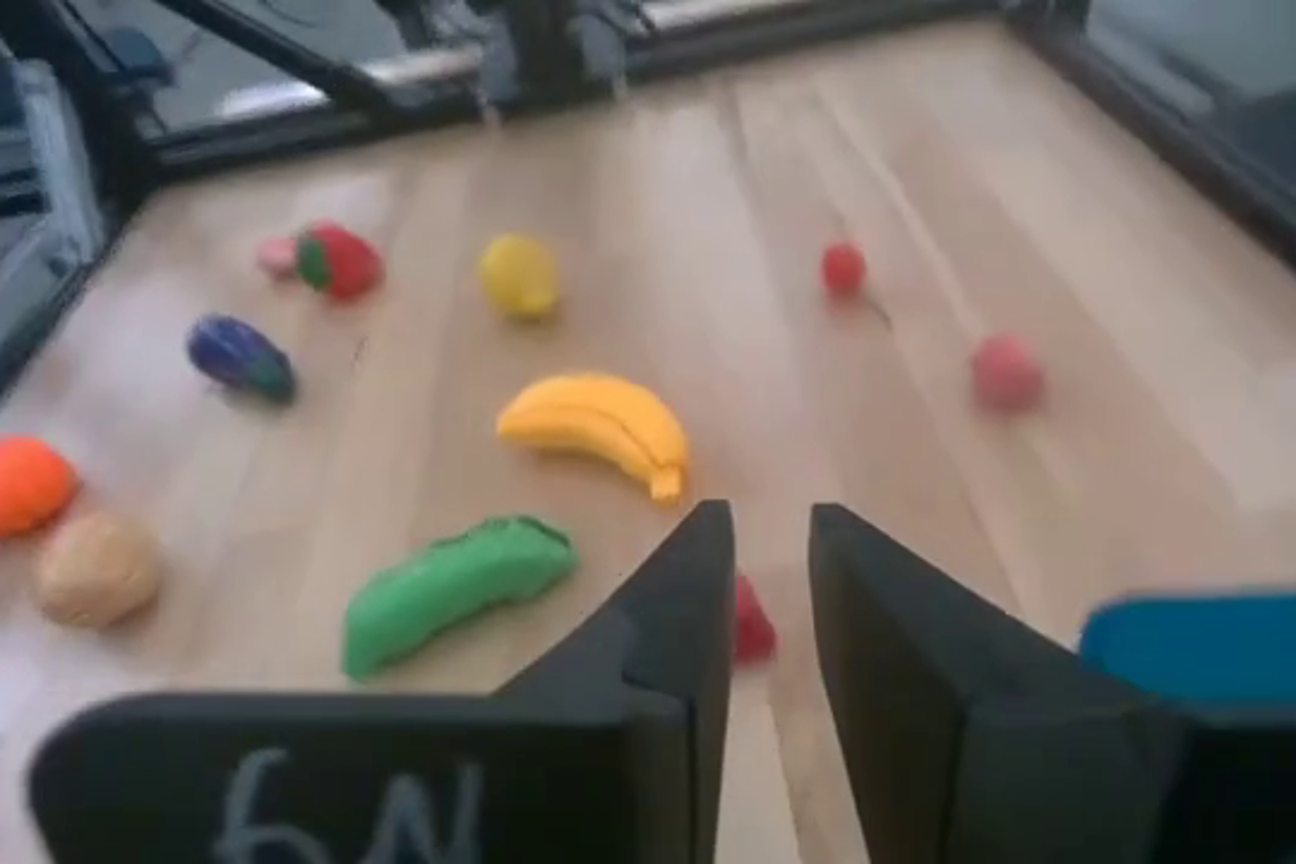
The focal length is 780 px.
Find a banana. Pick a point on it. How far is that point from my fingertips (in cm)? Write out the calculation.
Where the fingertips would meet: at (770, 559), depth ~ 10.9 cm
Banana: at (584, 411), depth ~ 34.2 cm
Forward = object depth - fingertip depth = 34.2 - 10.9 = 23.3 cm
Right of the fingertips ~ -5.9 cm
Down from the fingertips ~ -2.5 cm
Total distance = sqrt(forward**2 + right**2 + down**2) = sqrt(23.3**2 + (-5.9)**2 + (-2.5)**2) = 24.2 cm
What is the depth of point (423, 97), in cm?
65.2
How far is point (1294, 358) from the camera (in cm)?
33.9
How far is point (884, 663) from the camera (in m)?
0.080
